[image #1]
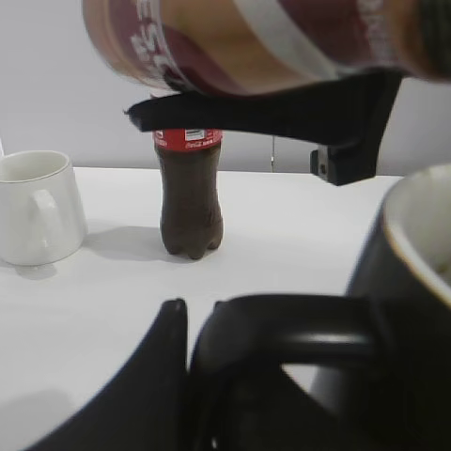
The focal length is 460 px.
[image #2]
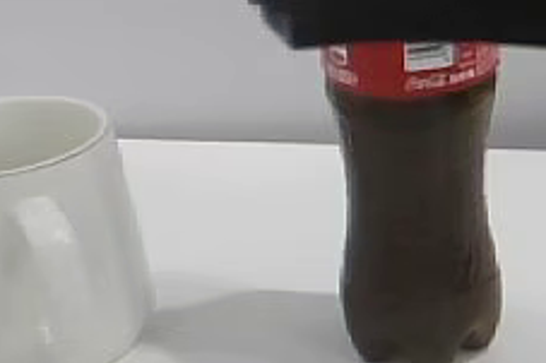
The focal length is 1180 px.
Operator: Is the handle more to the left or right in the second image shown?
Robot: left
